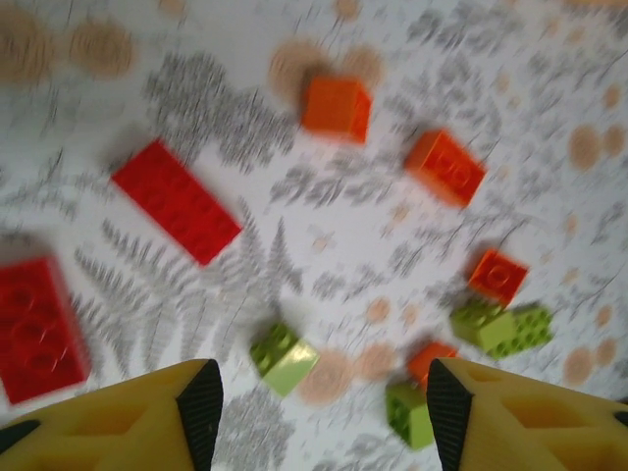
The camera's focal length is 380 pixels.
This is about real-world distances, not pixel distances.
Euclidean point (x=56, y=68)–point (x=335, y=328) = 21.2 cm
point (x=303, y=165) z distance from camera = 23.6 cm
depth to point (x=341, y=310) = 25.6 cm
depth of point (x=335, y=328) = 25.6 cm
viewer distance to point (x=423, y=110) = 26.3 cm
